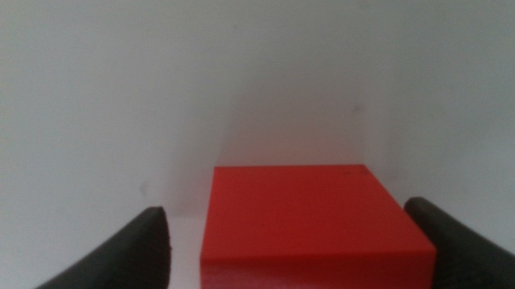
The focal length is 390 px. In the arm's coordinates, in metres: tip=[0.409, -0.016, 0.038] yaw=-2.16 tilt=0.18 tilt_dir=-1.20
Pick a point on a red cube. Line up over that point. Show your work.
Red cube: at (313, 224)
Going straight down, the gripper lands at: (284, 201)
Gap right in the image ≈ 0.003 m
Gap up in the image ≈ 0.012 m (measured parallel to the ground, though from here the point appears below the landing spot)
Image right, in the arm's axes = (cos(yaw), sin(yaw)) = (cos(-2.16), sin(-2.16)) = (-0.556, -0.831)
Image up, in the arm's axes = (-sin(yaw), cos(yaw)) = (0.831, -0.556)
Move = gap right · image right + gap up · image up = 0.003 · (-0.556, -0.831) + 0.012 · (0.831, -0.556) = (0.008, -0.009) m
Target = tip + move = (0.409, -0.016) + (0.008, -0.009) = (0.417, -0.025) m
Distance to move = √(0.008² + (-0.009)²) = 0.012 m
Lined up before moving (within 0.02 m)? 0.012 < 0.02, so yes
